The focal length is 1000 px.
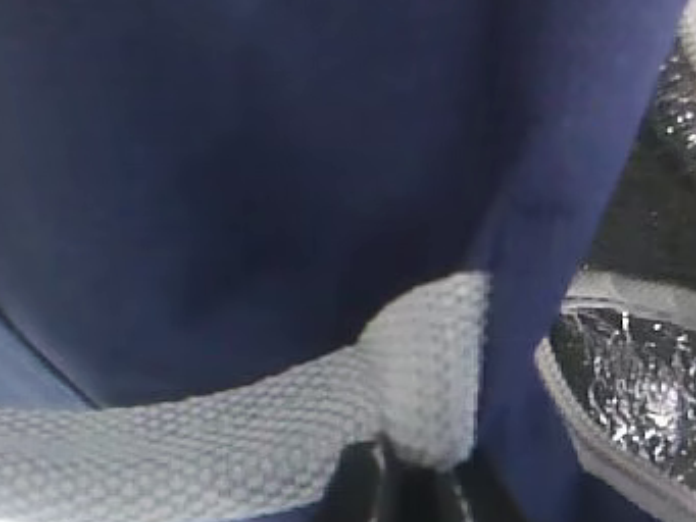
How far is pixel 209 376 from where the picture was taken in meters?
0.14

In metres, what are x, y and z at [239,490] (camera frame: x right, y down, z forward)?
(-0.012, 0.025, 0.112)

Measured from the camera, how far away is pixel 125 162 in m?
0.14

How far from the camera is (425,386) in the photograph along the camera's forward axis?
109mm

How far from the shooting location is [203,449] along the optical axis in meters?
0.11

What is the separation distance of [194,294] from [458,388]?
4.6 cm

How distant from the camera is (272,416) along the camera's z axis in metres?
0.12

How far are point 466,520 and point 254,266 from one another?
0.06 meters

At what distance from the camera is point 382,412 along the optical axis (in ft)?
0.37

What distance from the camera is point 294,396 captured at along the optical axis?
115mm

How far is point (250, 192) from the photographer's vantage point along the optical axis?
13.8 centimetres

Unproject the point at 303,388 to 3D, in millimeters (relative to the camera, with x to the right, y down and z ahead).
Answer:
(-5, 15, 116)

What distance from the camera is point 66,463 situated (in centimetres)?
11.3

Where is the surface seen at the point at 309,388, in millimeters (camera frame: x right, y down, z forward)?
(-4, 15, 115)
